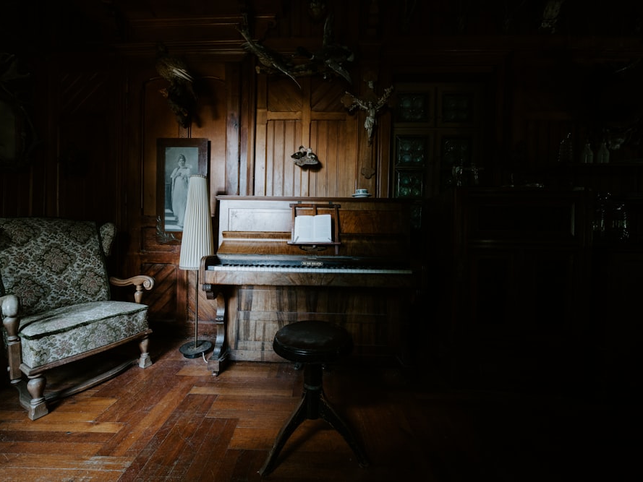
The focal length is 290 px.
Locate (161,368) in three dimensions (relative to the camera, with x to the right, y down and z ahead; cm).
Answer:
(-138, 109, 243)

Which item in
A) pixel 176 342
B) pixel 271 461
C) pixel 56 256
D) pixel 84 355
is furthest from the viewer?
pixel 176 342

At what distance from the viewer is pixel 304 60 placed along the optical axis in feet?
10.2

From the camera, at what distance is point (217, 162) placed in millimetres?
3152

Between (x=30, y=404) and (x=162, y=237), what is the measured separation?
1752 mm

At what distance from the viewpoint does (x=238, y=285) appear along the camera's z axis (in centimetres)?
258

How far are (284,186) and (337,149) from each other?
691 millimetres

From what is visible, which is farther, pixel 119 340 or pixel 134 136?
pixel 134 136

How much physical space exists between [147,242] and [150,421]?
1.99 meters

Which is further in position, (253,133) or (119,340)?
(253,133)

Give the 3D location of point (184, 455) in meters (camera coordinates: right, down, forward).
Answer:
(-0.74, 1.15, 1.52)

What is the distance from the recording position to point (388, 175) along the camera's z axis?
3.09 metres

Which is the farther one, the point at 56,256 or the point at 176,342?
the point at 176,342

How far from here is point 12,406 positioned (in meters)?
1.86

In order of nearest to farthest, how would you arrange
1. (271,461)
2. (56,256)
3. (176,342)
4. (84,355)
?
(271,461)
(84,355)
(56,256)
(176,342)

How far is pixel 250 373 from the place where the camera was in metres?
2.38

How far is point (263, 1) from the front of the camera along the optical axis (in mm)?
2859

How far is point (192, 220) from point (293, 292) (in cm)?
110

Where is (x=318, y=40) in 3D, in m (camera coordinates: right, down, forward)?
(-0.04, -2.12, 3.05)

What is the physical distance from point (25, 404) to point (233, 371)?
1.33 meters

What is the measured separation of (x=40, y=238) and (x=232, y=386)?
2.00 m

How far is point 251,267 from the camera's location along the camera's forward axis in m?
2.24

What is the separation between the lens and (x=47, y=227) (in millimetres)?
2363
